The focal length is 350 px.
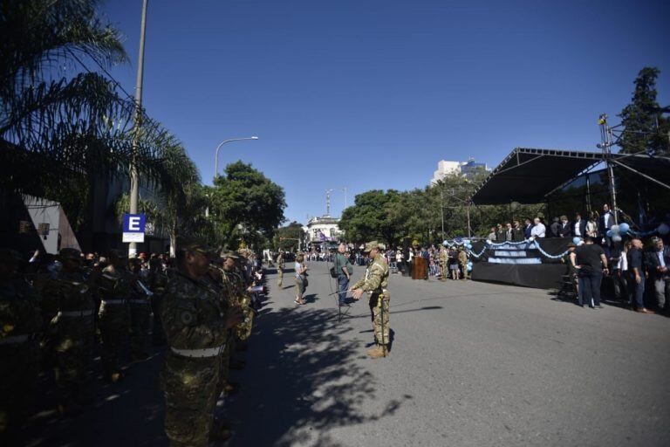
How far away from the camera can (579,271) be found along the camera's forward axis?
9.35 meters

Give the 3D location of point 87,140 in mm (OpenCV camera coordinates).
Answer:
(-3780, -1260, 5410)

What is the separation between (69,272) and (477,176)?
37.7 metres

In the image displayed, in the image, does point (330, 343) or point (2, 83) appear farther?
point (330, 343)

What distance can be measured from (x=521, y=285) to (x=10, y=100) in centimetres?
1557

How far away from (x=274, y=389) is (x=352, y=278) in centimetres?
1525

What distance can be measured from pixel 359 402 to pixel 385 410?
345 millimetres

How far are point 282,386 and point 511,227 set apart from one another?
1392cm

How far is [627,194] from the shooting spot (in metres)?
14.4

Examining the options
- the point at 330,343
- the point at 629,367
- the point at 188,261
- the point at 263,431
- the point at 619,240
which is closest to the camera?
the point at 188,261

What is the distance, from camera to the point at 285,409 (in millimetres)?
3930

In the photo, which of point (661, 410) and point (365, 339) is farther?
point (365, 339)

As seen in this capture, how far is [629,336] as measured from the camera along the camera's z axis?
627 centimetres

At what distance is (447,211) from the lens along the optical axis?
33.4 metres

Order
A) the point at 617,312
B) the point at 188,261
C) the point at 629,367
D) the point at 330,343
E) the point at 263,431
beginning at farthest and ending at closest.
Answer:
the point at 617,312, the point at 330,343, the point at 629,367, the point at 263,431, the point at 188,261

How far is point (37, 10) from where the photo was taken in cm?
495

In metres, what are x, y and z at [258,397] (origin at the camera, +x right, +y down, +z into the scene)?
(-0.92, 2.10, 4.27)

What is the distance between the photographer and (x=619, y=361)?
4.94 meters

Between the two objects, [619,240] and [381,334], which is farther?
[619,240]

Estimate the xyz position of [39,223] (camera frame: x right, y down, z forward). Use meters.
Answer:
(-10.12, -0.01, 12.13)

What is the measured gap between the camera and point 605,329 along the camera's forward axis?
6820mm

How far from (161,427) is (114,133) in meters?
4.66

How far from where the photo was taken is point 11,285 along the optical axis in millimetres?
3486
